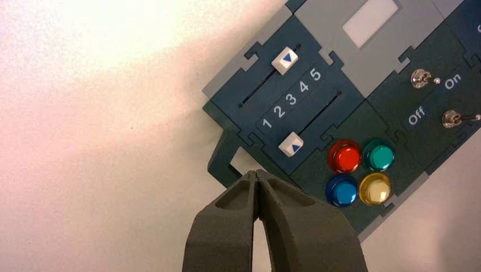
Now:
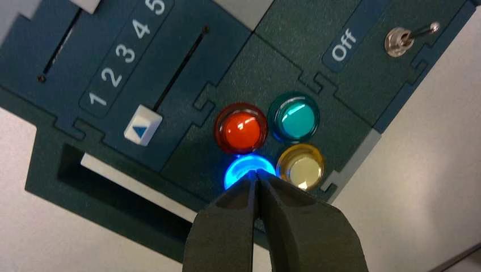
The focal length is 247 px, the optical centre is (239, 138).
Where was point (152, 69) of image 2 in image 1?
[303, 111]
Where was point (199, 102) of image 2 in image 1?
[325, 135]
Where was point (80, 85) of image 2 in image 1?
[260, 113]
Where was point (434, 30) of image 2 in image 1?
[478, 118]
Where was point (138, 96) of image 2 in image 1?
[291, 125]
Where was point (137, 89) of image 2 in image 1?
[291, 121]
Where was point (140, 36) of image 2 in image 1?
[302, 91]
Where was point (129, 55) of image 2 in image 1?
[293, 100]
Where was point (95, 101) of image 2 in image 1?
[265, 123]
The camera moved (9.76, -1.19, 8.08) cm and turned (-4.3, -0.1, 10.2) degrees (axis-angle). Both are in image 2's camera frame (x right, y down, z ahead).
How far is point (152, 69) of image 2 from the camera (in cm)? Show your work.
In image 1: (303, 111)
Lens distortion: small
With the camera's turn undone = (303, 111) rotated by (4.3, 0.1, -10.2) degrees = (297, 81)
Parallax in x = 297 - 152 = 145 px
Pixels from centre = 297 - 239 = 58 px
Depth = (focal length * move right - pixels from centre * move ahead) / parallax = (247 * 9.76 - 58 * 8.08) / 145 = (2410.72 - 468.64) / 145 = 1942.08 / 145 = 13.4 cm
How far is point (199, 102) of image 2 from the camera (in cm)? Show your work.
In image 1: (325, 135)
Lens distortion: small
With the camera's turn undone = (325, 135) rotated by (4.3, 0.1, -10.2) degrees = (322, 101)
Parallax in x = 322 - 199 = 123 px
Pixels from centre = 322 - 239 = 83 px
Depth = (focal length * move right - pixels from centre * move ahead) / parallax = (247 * 9.76 - 83 * 8.08) / 123 = (2410.72 - 670.64) / 123 = 1740.08 / 123 = 14.1 cm
